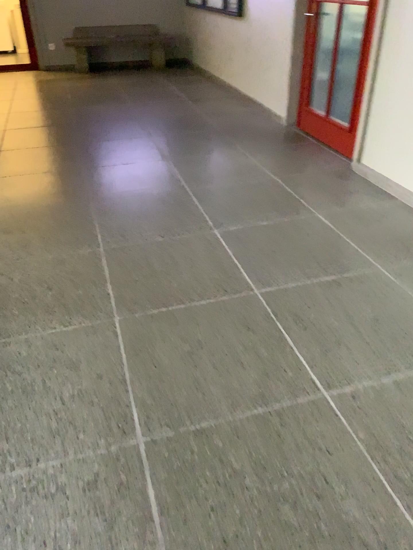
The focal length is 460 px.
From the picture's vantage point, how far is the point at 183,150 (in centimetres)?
407

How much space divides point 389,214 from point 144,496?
232cm

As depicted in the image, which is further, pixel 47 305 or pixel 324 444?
pixel 47 305

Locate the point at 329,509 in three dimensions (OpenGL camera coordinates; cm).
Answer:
(36, -70, -132)

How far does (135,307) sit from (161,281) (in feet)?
0.77

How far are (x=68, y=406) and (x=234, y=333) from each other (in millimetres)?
739

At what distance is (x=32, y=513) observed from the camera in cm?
133

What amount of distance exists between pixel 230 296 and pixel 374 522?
115cm

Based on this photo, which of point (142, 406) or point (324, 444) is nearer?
point (324, 444)

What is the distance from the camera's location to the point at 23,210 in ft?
10.1

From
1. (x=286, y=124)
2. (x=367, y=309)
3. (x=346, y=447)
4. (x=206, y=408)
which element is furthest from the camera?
(x=286, y=124)

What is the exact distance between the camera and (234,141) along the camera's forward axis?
4.25 metres

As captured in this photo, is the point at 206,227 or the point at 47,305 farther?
the point at 206,227

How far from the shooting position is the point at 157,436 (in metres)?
1.55

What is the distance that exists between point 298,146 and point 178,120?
1460mm

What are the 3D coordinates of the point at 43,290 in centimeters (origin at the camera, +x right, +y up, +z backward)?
(-81, -10, -228)

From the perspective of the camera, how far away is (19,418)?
162cm

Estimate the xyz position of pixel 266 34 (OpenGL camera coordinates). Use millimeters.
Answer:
(652, 2507, -4883)

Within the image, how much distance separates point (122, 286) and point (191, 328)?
0.49 m

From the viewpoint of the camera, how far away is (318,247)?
2.60 metres

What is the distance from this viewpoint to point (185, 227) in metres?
2.82

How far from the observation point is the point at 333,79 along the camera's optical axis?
3.77 metres

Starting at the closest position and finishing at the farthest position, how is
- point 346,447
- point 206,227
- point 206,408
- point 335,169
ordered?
point 346,447, point 206,408, point 206,227, point 335,169
